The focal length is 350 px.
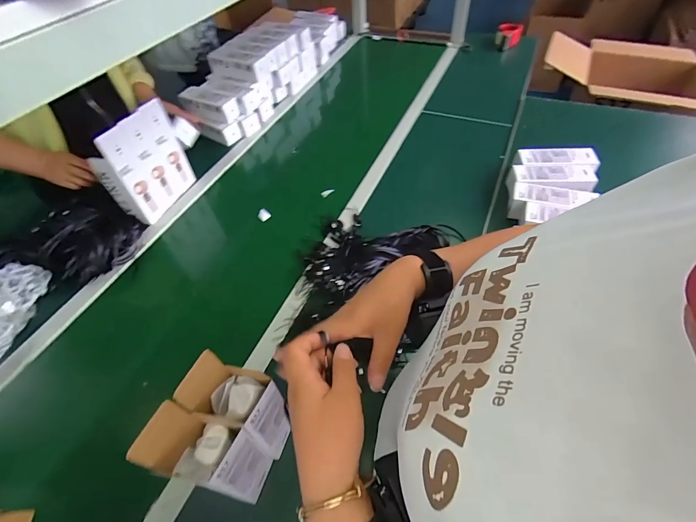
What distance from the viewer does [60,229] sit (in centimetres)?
84.7

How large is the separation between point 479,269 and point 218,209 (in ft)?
4.080

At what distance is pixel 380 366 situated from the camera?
334mm

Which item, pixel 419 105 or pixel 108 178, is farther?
pixel 419 105

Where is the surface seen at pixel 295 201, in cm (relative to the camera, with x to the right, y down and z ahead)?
(-23.6, -26.9, 158.1)

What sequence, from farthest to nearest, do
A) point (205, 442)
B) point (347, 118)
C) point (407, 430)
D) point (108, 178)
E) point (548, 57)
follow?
1. point (347, 118)
2. point (548, 57)
3. point (108, 178)
4. point (205, 442)
5. point (407, 430)

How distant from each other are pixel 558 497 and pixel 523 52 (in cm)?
178.6

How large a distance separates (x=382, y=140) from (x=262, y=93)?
33.73 inches

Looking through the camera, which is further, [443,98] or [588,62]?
[588,62]

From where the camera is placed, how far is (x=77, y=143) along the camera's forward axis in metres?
0.931

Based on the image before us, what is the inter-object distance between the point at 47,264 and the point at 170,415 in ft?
2.276

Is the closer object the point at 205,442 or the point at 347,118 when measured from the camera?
the point at 205,442

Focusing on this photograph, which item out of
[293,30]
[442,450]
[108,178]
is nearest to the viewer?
[442,450]

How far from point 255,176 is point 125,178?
0.604 m

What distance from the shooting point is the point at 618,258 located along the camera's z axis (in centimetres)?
20.1

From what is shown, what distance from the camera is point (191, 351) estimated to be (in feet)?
3.336

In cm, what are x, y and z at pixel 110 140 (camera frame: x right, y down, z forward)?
(-50.2, -25.5, 74.2)

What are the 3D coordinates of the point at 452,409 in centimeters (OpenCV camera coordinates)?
(6.2, 8.8, 20.8)

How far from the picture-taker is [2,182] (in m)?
1.398

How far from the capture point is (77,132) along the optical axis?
0.925 meters

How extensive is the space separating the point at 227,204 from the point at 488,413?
132.9cm

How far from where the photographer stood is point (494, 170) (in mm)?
1492

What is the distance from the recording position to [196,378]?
409mm
